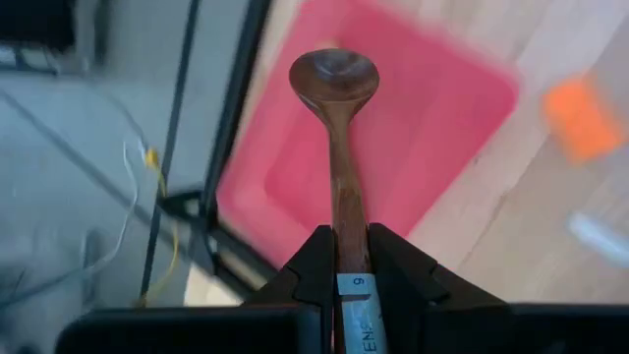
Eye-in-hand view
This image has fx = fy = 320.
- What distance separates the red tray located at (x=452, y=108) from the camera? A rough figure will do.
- 11 inches
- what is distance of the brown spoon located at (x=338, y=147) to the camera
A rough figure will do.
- 5 inches
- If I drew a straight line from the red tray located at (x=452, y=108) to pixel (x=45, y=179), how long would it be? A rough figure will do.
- 113 inches
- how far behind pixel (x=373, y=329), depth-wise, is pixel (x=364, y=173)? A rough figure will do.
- 10 inches
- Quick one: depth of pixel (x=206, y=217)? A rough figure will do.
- 17 inches
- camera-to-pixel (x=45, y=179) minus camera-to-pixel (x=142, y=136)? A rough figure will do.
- 25 inches
